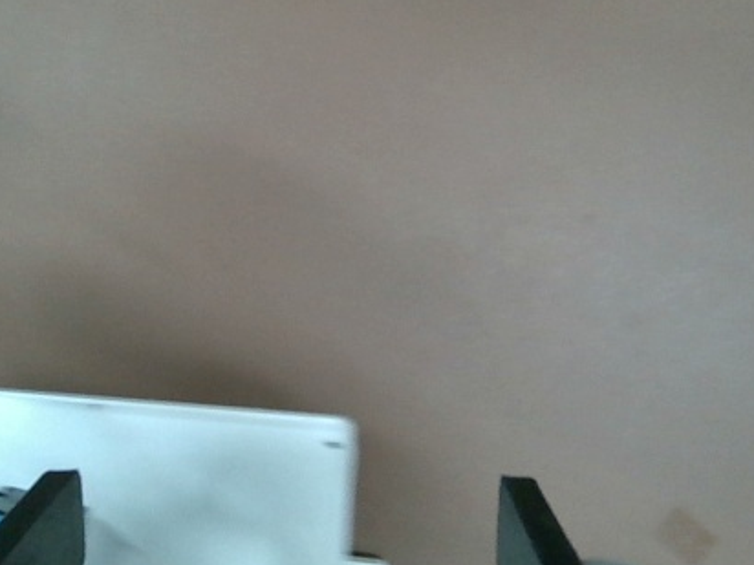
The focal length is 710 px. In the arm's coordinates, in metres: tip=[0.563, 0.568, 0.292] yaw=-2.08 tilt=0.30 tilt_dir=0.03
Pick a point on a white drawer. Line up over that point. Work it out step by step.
White drawer: at (158, 507)
Where the gripper would land: (349, 436)
Gap right in the picture ≈ -0.071 m
Gap up in the picture ≈ -0.026 m
Picture right, in the arm's axes = (cos(yaw), sin(yaw)) = (cos(-2.08), sin(-2.08)) = (-0.487, -0.873)
Picture up, in the arm's axes = (-sin(yaw), cos(yaw)) = (0.873, -0.487)
Move = gap right × picture right + gap up × picture up = -0.071 × (-0.487, -0.873) + (-0.026) × (0.873, -0.487) = (0.012, 0.075) m
Goal = tip + move = (0.563, 0.568) + (0.012, 0.075) = (0.575, 0.643) m
Distance to move = √(0.012² + 0.075²) = 0.076 m
Lined up to begin with (within 0.02 m)? 0.076 ≥ 0.02, so no
